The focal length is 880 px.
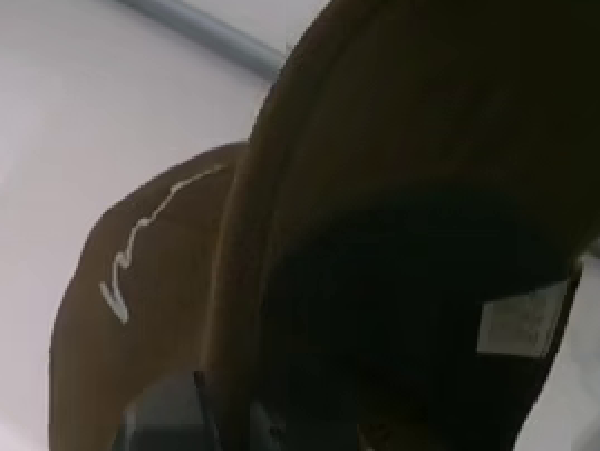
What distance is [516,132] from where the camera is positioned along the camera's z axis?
0.137 m

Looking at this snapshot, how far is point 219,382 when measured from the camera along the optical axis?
8.7 cm

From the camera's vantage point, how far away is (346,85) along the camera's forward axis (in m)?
0.101

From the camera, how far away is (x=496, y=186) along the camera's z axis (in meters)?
0.143

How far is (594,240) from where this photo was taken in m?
0.166

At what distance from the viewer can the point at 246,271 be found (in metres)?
0.090

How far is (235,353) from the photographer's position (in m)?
0.089

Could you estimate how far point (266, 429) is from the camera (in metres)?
0.081

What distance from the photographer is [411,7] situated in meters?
0.102
